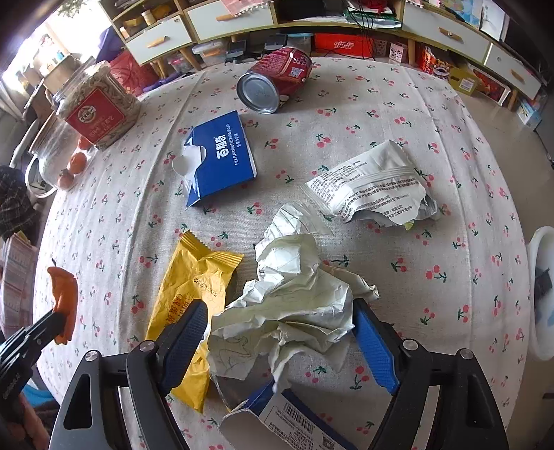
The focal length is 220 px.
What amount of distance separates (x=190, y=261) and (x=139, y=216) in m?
0.089

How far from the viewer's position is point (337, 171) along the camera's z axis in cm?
15.4

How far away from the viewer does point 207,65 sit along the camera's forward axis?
36.11 inches

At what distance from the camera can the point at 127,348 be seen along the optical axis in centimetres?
13.8

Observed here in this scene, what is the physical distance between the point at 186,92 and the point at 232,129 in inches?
6.31

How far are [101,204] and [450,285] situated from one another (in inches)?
14.66

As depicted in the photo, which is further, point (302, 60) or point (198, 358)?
point (302, 60)

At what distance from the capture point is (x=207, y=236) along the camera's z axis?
0.551 ft

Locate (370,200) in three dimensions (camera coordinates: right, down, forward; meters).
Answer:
(0.059, -0.016, 0.127)

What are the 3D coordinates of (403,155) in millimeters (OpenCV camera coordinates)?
(107, -62, 155)

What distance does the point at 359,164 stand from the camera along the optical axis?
0.486 ft

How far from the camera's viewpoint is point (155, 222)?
0.182 metres

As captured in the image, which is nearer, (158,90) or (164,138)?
(164,138)

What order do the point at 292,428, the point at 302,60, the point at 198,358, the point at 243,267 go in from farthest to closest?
1. the point at 302,60
2. the point at 243,267
3. the point at 198,358
4. the point at 292,428

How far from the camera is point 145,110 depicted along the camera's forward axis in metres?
0.267

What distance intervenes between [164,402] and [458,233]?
209mm

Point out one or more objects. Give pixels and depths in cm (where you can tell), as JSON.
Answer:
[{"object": "crumpled white paper", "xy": [295, 296], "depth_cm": 9.9}, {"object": "blue box", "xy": [221, 155], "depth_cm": 17.0}, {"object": "yellow wrapper", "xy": [193, 289], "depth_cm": 14.1}, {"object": "red can", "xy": [274, 82], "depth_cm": 17.2}, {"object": "white bin", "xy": [543, 296]}, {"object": "white printed bag", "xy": [373, 187], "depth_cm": 13.2}]

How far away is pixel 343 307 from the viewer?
95 millimetres
